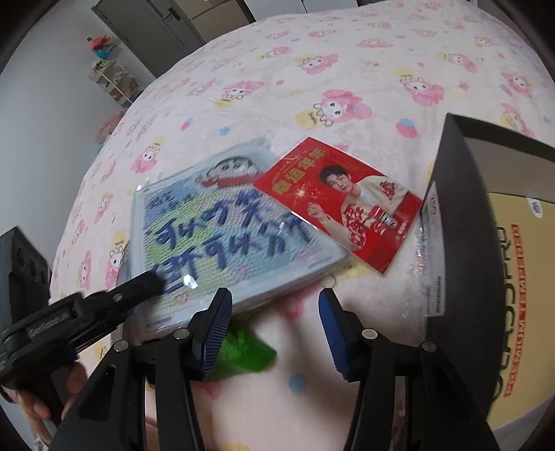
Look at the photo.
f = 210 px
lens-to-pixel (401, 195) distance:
0.164 m
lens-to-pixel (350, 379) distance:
0.062 m
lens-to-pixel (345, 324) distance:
0.081 m
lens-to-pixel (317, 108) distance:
0.243 m
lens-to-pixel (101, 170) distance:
0.507 m
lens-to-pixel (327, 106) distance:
0.238 m
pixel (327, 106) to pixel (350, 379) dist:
0.287 m
